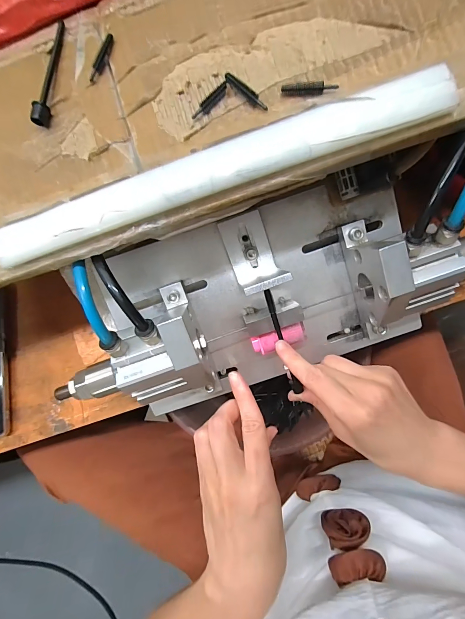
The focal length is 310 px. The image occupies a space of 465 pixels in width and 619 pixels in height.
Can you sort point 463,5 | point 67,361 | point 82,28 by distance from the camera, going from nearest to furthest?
point 463,5 < point 82,28 < point 67,361

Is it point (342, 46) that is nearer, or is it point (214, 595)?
point (342, 46)

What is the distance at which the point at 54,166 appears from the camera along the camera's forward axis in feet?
0.694

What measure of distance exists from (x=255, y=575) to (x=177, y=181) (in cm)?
25.9

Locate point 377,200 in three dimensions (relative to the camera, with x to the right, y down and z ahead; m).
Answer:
(0.130, -0.098, 0.281)

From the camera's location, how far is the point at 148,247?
0.923 ft

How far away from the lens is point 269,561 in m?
0.211

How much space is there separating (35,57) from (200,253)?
0.579ft

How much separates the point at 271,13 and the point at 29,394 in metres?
0.402

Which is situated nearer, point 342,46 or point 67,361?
point 342,46

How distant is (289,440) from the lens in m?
0.496

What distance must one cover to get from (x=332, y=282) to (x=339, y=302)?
0.80 inches

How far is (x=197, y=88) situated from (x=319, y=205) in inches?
5.29

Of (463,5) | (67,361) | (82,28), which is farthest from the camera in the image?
(67,361)

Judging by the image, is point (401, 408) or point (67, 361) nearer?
point (401, 408)

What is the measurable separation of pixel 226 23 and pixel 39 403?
1.253 feet

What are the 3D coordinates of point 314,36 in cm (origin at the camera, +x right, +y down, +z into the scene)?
(5.2, -17.3, 19.9)

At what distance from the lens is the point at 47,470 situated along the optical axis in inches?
15.98

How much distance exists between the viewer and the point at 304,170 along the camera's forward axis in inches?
7.69

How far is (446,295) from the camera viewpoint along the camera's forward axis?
0.259 meters

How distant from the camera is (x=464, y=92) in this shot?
7.33 inches

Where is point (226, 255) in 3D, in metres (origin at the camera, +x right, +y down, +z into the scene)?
(-0.005, -0.049, 0.281)

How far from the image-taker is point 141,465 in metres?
0.417
